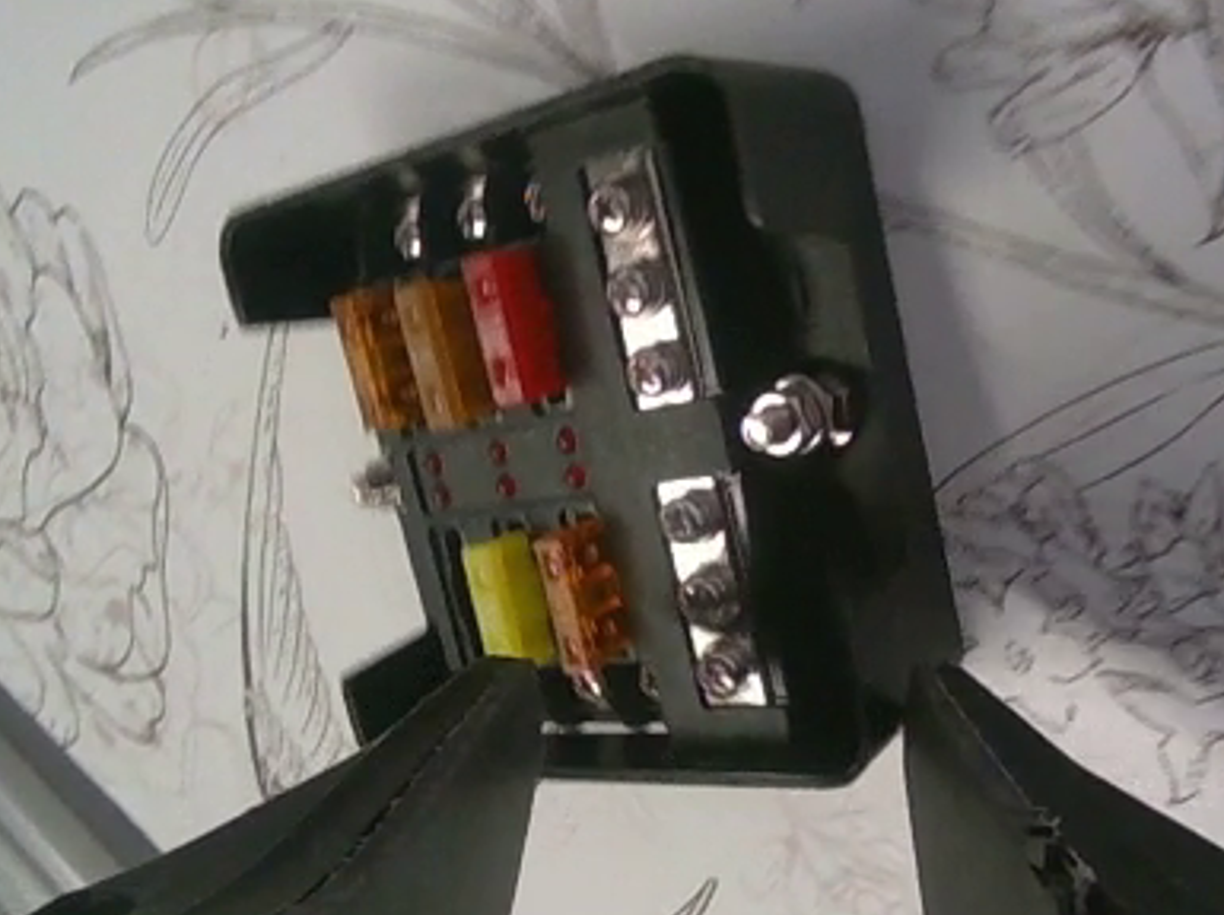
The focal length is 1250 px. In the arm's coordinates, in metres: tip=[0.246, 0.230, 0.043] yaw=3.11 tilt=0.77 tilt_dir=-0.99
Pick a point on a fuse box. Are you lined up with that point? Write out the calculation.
Fuse box: at (608, 300)
Going straight down, the gripper lands at: (710, 673)
Offset right in the image ≈ -0.012 m
Offset up in the image ≈ 0.045 m
Image right, in the arm's axes = (cos(yaw), sin(yaw)) = (cos(3.11), sin(3.11)) = (-1.000, 0.032)
Image up, in the arm's axes = (-sin(yaw), cos(yaw)) = (-0.032, -1.000)
Move = offset right × image right + offset up × image up = -0.012 × (-1.000, 0.032) + 0.045 × (-0.032, -1.000) = (0.011, -0.045) m
Target = tip + move = (0.246, 0.230) + (0.011, -0.045) = (0.257, 0.185) m
Distance to move = √(0.011² + (-0.045)²) = 0.046 m
Lined up (within 0.02 m)? 0.046 ≥ 0.02, so no
